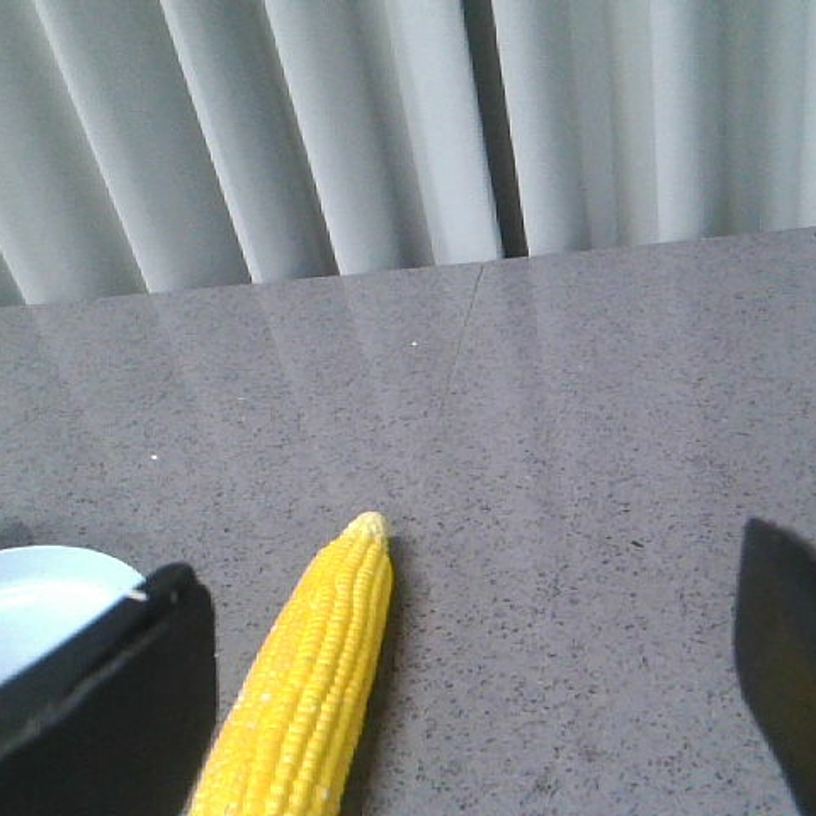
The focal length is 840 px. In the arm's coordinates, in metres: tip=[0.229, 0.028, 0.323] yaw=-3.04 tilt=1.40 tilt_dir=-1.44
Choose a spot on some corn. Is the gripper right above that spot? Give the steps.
Corn: at (277, 760)
Spot straight below the gripper: below the image
Offset right in the image ≈ -0.104 m
Offset up in the image ≈ 0.105 m
Image right, in the arm's axes = (cos(yaw), sin(yaw)) = (cos(-3.04), sin(-3.04)) = (-0.995, -0.101)
Image up, in the arm's axes = (-sin(yaw), cos(yaw)) = (0.101, -0.995)
Move = offset right × image right + offset up × image up = -0.104 × (-0.995, -0.101) + 0.105 × (0.101, -0.995) = (0.114, -0.094) m
New position = tip + move = (0.229, 0.028) + (0.114, -0.094) = (0.343, -0.066) m
Distance to move = √(0.114² + (-0.094)²) = 0.148 m
Lined up (within 0.02 m)? 0.148 ≥ 0.02, so no
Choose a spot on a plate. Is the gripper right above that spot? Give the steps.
Plate: at (2, 607)
Spot straight below the gripper: below the image
Offset right in the image ≈ -0.291 m
Offset up in the image ≈ 0.241 m
Image right, in the arm's axes = (cos(yaw), sin(yaw)) = (cos(-3.04), sin(-3.04)) = (-0.995, -0.101)
Image up, in the arm's axes = (-sin(yaw), cos(yaw)) = (0.101, -0.995)
Move = offset right × image right + offset up × image up = -0.291 × (-0.995, -0.101) + 0.241 × (0.101, -0.995) = (0.314, -0.210) m
New position = tip + move = (0.229, 0.028) + (0.314, -0.210) = (0.543, -0.182) m
Distance to move = √(0.314² + (-0.210)²) = 0.378 m
Lined up (within 0.02 m)? 0.378 ≥ 0.02, so no
